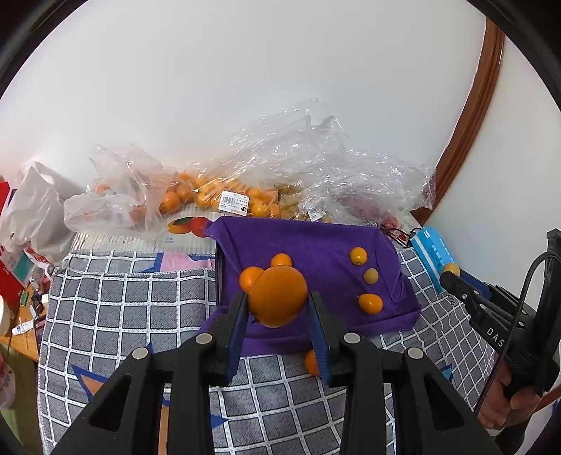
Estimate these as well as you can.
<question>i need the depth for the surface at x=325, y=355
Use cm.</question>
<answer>approximately 7.2 centimeters</answer>
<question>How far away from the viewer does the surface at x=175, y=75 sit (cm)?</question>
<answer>approximately 26.8 centimeters</answer>
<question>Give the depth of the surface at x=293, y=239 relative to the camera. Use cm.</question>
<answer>approximately 38.2 centimeters</answer>
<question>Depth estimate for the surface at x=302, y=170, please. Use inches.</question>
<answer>approximately 15.8 inches</answer>
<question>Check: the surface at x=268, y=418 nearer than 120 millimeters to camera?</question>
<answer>no</answer>
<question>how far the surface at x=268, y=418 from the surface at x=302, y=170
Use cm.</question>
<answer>approximately 40.8 centimeters</answer>
